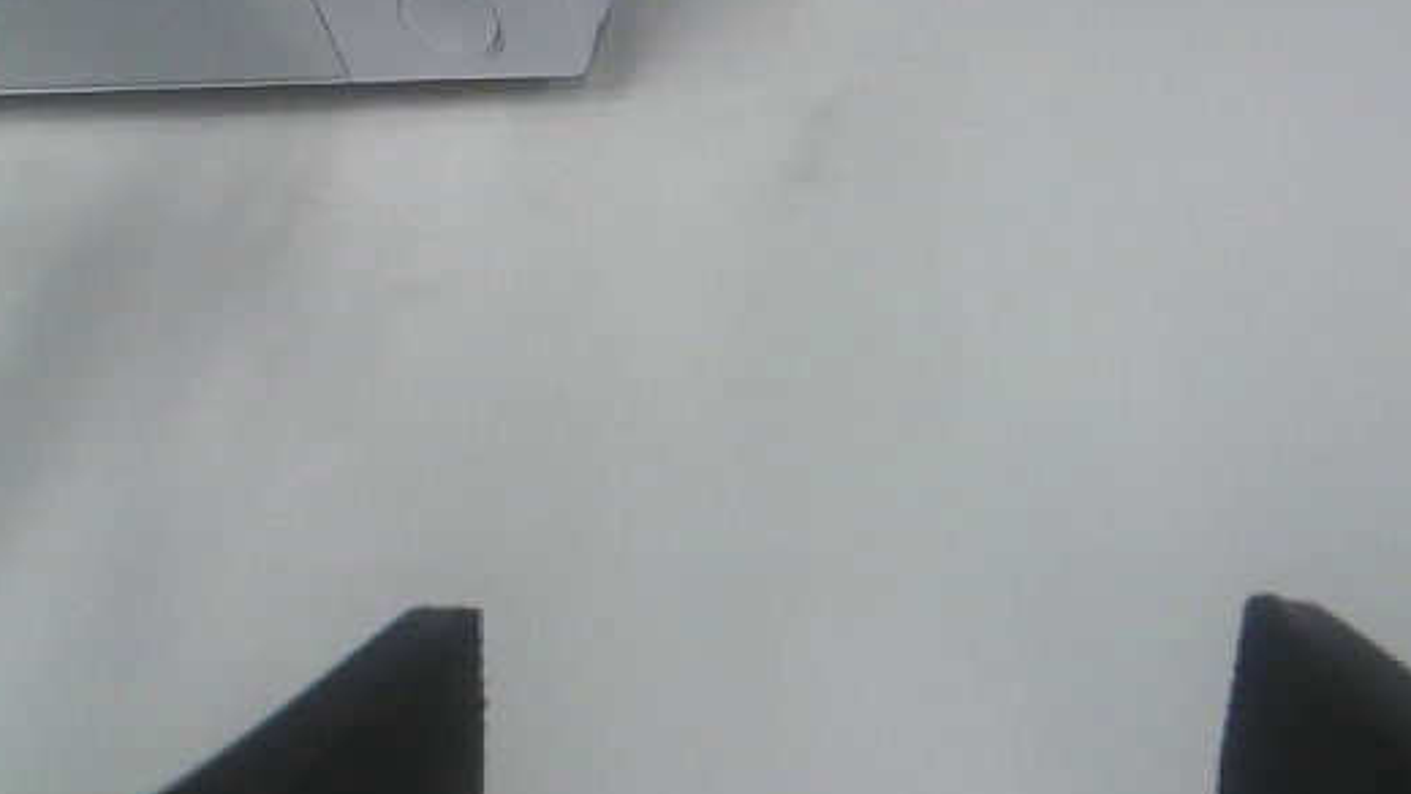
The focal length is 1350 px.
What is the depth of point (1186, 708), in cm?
35.3
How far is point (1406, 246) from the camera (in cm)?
45.5
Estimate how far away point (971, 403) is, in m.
0.422
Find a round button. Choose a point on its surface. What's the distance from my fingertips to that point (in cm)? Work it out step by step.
Where the fingertips would meet: pixel (856, 702), depth ≈ 12.0 cm
Round button: pixel (452, 20), depth ≈ 48.9 cm
Forward = object depth - fingertip depth = 48.9 - 12.0 = 36.9 cm
Right of the fingertips ≈ -14.4 cm
Down from the fingertips ≈ -14.9 cm
Straight-line distance = √(forward² + right² + down²) = √(36.9² + (-14.4)² + (-14.9)²) = 42.3 cm
